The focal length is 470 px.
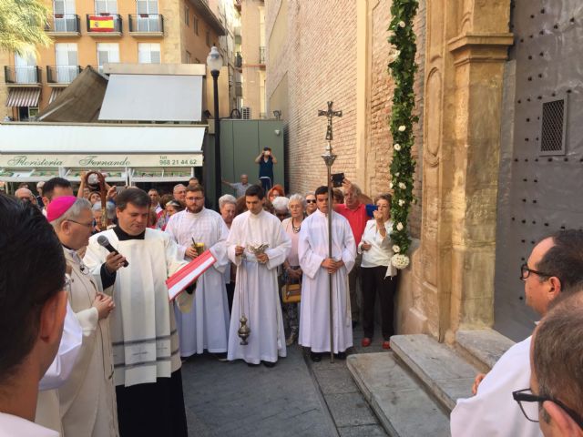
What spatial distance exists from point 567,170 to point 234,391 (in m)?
3.86

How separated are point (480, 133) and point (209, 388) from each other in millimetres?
3929

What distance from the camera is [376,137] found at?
26.8ft

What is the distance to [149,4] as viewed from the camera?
29.8m

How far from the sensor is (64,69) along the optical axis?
30250 millimetres

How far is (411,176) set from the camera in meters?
6.01

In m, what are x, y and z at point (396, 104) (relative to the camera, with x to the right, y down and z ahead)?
(1.34, -1.46, 5.95)

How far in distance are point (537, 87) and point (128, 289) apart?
13.2 feet

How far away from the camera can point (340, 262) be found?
5758mm

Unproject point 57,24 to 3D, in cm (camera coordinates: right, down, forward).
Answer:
(-1499, -1247, 2995)

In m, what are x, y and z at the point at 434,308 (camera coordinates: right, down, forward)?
(1.58, 0.99, 5.17)

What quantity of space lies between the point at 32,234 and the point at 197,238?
5.15m

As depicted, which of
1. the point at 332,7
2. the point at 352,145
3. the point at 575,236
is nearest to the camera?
the point at 575,236

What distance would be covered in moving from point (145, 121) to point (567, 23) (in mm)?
17680

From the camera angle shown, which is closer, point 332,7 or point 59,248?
point 59,248

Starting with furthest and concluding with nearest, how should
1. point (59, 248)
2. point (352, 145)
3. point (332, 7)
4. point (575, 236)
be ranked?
point (332, 7), point (352, 145), point (575, 236), point (59, 248)

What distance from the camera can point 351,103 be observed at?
9.80 m

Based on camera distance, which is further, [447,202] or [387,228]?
[387,228]

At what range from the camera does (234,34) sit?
5247 centimetres

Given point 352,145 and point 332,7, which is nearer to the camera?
point 352,145

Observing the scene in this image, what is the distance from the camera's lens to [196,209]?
602 centimetres

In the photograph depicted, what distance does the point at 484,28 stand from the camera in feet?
15.0

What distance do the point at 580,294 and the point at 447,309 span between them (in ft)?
12.9
